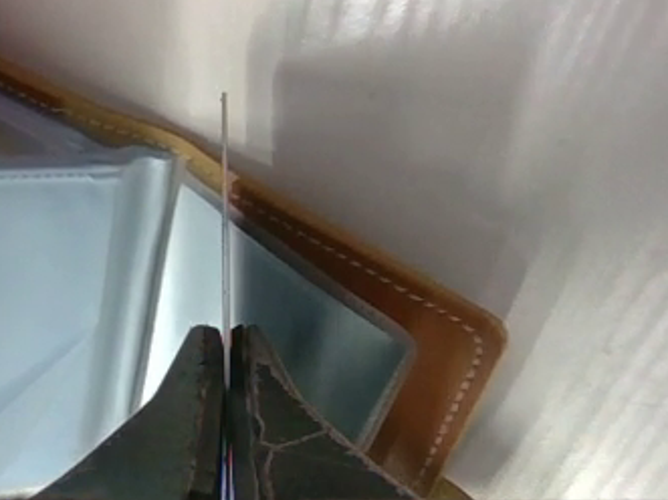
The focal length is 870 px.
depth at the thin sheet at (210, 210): 6.8 inches
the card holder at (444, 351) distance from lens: 6.6 inches
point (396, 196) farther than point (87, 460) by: 2.9 inches
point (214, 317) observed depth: 7.0 inches
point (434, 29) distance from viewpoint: 5.6 inches
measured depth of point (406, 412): 6.8 inches
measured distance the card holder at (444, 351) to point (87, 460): 3.7 inches
